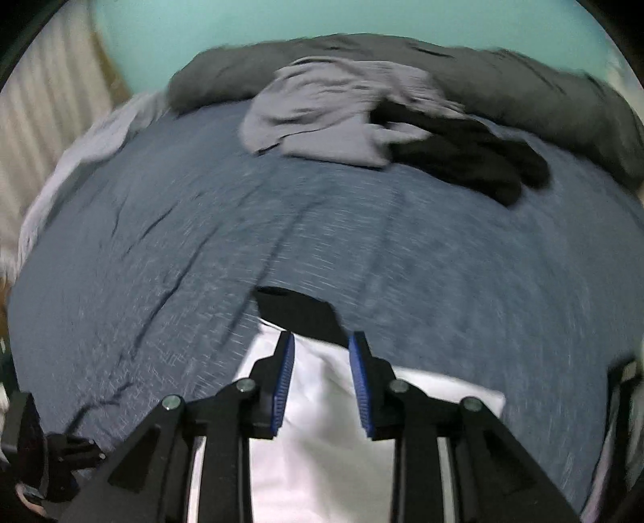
In the depth comparison of the surface at (166, 304) and the surface at (138, 246), the closer one is the surface at (166, 304).
Of the surface at (155, 265) and the surface at (279, 378), nearest the camera position is the surface at (279, 378).
The estimated depth of the surface at (131, 355) from the camera is 9.4 inches.
The photo places the surface at (200, 160) at a depth of 18.1 inches.
Seen from the camera, the surface at (229, 289) lies at a depth of 10.6 inches.
